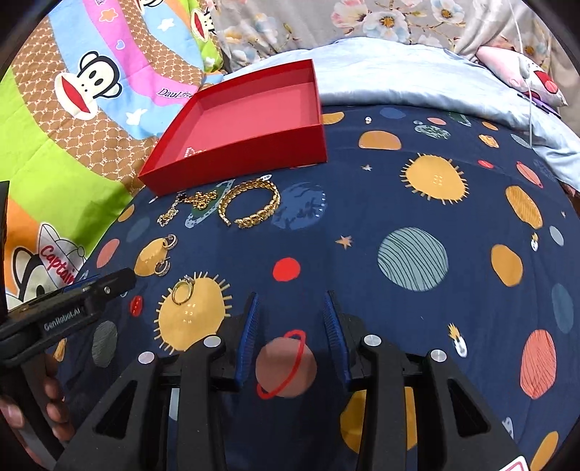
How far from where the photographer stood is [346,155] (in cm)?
22.0

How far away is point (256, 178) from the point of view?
8.91 inches

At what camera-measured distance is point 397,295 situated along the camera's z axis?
0.398ft

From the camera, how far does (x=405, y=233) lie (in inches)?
5.69

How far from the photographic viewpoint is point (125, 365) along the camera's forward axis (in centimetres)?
12.4

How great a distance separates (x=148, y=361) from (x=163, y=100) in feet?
2.04

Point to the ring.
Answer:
(182, 291)

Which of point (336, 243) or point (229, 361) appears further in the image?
point (336, 243)

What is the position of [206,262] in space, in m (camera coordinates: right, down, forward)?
(-0.069, 0.015, 0.173)

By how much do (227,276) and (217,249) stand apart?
3.0 cm

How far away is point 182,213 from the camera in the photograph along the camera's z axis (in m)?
0.23

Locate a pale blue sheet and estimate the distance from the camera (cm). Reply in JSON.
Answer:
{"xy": [417, 76], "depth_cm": 33.4}

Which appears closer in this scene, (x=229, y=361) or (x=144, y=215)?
(x=229, y=361)

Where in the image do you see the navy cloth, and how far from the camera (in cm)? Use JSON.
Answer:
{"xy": [399, 217], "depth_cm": 15.4}

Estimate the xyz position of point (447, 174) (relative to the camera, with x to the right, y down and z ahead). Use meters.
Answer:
(0.151, -0.067, 0.171)

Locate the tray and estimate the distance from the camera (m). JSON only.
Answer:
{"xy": [236, 170], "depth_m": 0.233}

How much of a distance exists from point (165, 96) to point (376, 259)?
63.4cm

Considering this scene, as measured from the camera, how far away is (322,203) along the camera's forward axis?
0.593 feet

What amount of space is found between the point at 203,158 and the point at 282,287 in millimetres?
165

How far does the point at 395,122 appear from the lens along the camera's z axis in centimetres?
25.7
